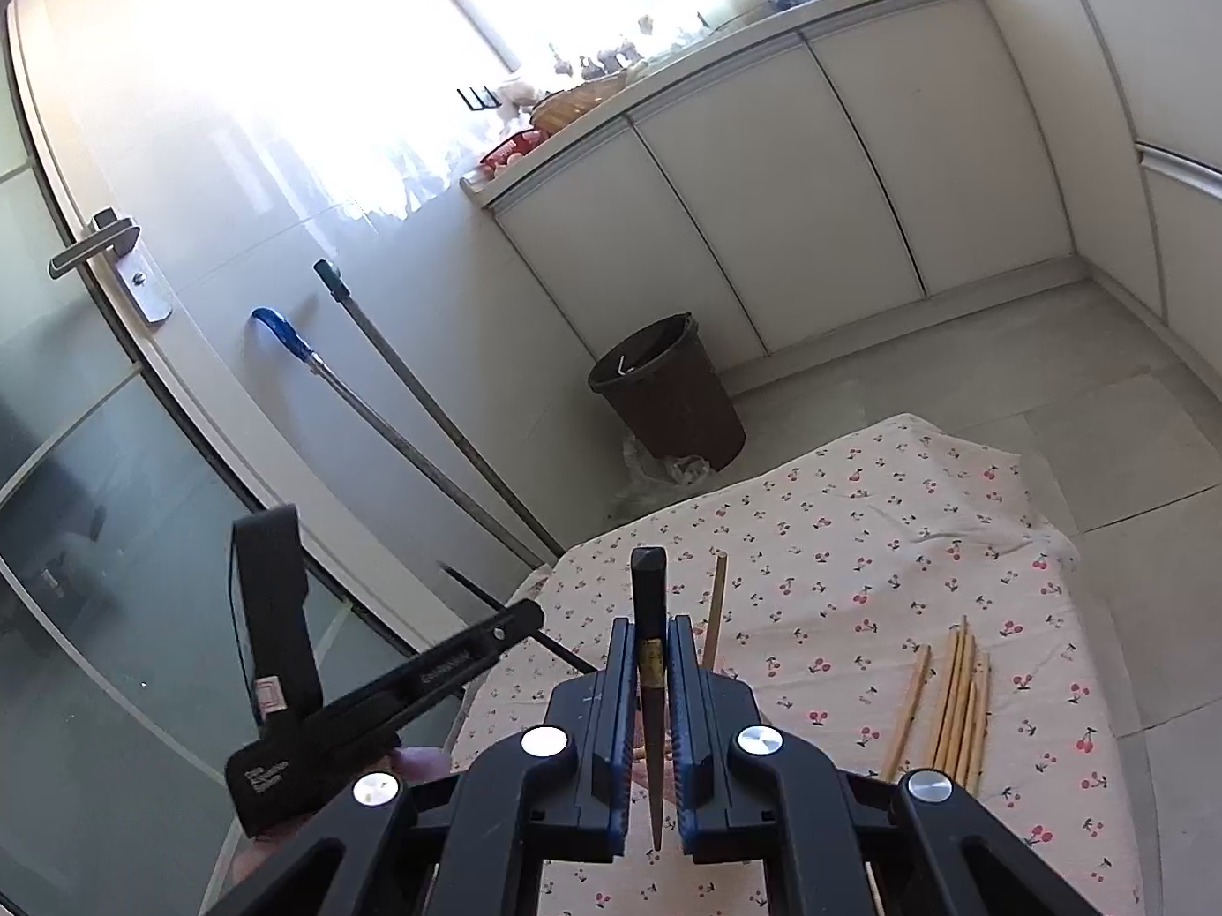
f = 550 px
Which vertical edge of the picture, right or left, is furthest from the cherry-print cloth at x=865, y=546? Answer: Left.
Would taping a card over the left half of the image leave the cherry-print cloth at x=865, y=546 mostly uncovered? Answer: Yes.
